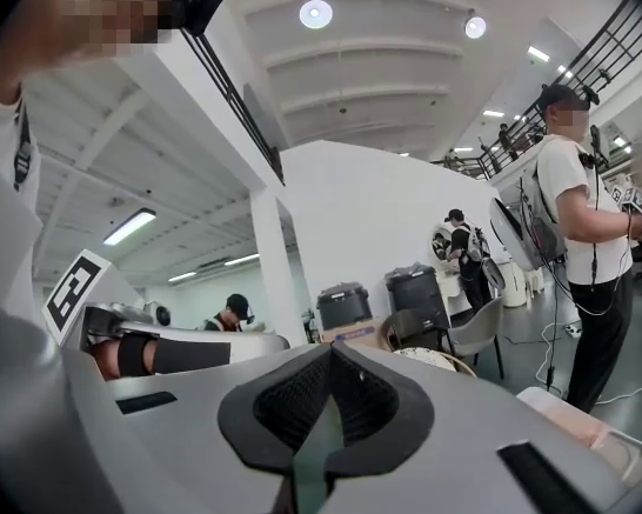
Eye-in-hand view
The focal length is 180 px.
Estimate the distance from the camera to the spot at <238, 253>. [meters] Roughly 4.03 m.
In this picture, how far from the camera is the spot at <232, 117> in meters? The depth is 1.18 m.
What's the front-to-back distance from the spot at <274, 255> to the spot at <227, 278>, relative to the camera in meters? Around 2.76 m deeper.
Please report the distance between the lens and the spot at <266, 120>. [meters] About 3.21 m from the camera.
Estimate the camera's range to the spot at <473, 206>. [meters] Close to 2.30 m.
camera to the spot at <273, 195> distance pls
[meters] Its depth is about 1.94 m.
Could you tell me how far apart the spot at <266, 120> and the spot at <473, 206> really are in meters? The distance is about 4.33 m.
